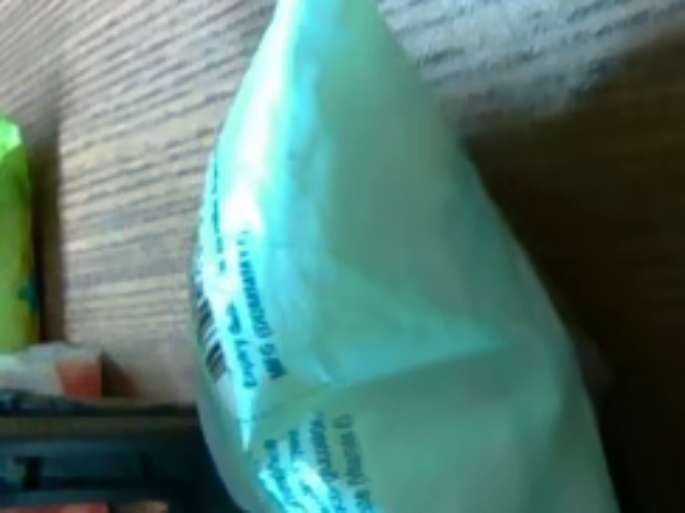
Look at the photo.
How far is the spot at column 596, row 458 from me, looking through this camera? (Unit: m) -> 0.083 m
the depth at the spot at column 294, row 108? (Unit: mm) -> 84 mm
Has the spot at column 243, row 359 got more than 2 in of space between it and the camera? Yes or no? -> yes
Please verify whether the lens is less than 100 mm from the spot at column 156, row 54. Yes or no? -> no
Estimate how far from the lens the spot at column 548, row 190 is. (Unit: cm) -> 10.8 cm
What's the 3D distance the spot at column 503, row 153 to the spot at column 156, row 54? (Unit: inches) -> 3.8 in
